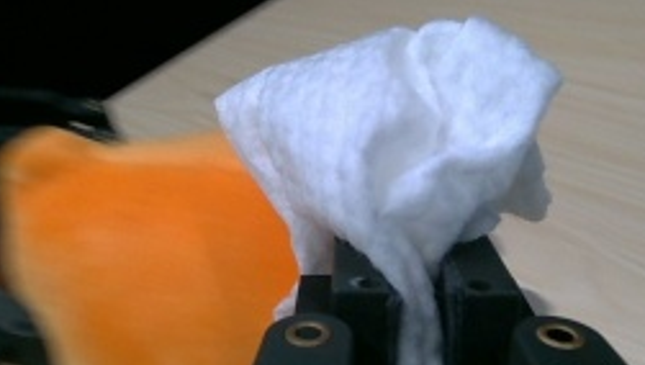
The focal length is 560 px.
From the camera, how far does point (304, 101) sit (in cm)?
8.8

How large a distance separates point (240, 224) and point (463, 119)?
0.187 feet

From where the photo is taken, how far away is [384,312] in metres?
0.075

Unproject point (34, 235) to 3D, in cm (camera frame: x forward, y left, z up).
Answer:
(12.2, 6.2, -1.1)

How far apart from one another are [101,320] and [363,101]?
68 mm

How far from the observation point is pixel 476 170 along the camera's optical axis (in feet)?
0.270

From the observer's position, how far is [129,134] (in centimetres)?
47.5

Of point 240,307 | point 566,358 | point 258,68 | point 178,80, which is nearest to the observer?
point 566,358

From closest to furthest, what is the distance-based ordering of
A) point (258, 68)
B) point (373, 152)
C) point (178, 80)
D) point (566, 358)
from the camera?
point (566, 358) < point (373, 152) < point (258, 68) < point (178, 80)

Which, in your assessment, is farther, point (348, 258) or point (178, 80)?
point (178, 80)

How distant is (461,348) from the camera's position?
7.4 cm

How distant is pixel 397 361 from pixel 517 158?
36mm

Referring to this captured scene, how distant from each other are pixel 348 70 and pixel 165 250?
0.056 metres

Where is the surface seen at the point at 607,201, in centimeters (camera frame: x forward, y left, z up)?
(24.2, -12.7, -0.8)

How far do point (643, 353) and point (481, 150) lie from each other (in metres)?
0.148

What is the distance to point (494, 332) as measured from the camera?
0.074 meters

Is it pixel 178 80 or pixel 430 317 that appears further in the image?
pixel 178 80

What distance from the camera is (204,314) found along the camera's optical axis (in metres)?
0.109

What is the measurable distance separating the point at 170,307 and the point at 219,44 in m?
0.504

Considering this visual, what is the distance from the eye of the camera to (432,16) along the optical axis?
1.515ft

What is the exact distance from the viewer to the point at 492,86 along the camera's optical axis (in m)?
0.086

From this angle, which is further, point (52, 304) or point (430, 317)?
point (52, 304)

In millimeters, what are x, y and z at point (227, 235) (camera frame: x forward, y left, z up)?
(120, 20, -11)
